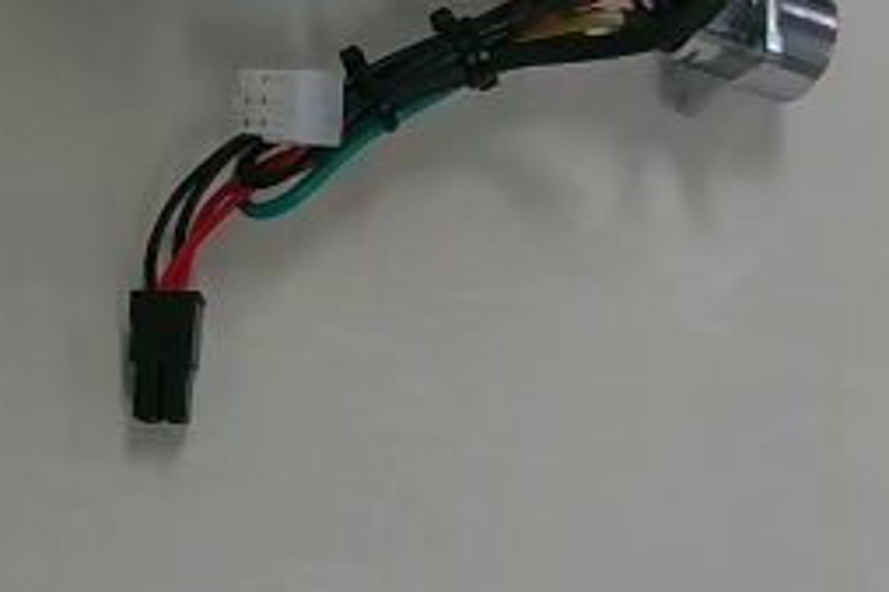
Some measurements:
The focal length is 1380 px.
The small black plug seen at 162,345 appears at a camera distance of 11 in.
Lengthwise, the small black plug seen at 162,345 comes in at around 1 in.
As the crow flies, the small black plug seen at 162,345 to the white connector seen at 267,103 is 2 in.
